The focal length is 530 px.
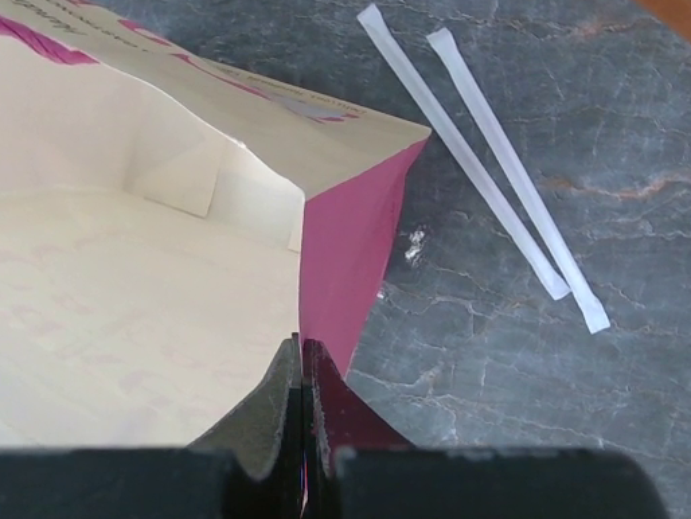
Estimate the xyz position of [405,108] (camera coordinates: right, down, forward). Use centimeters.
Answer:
(4.1, -10.5, 37.1)

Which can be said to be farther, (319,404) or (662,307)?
(662,307)

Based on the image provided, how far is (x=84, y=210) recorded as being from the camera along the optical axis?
1.159ft

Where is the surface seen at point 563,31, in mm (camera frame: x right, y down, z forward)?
(142, -149, 357)

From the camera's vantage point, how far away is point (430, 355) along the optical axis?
400 millimetres

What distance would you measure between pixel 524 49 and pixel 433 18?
2.52 inches

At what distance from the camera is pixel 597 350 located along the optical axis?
38.9 cm

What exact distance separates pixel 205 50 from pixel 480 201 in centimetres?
22.5

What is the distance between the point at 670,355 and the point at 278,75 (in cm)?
34.3

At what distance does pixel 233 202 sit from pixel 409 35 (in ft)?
0.549

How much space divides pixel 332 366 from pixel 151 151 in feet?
1.025

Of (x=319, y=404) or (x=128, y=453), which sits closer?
(x=128, y=453)

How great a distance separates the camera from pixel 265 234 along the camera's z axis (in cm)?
38.5

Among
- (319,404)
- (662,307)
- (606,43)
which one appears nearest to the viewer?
(319,404)

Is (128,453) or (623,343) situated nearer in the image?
(128,453)

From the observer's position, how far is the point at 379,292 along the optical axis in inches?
15.48

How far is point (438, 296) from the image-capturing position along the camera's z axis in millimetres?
392

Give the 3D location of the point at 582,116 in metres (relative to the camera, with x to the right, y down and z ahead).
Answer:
(0.158, -0.095, 0.364)

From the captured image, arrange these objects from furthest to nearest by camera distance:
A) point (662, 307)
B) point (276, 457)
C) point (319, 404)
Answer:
point (662, 307)
point (319, 404)
point (276, 457)

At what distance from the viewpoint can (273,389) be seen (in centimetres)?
10.3

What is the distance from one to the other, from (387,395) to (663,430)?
0.664ft

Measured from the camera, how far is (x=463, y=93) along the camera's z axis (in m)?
0.366

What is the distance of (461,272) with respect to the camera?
15.26 inches
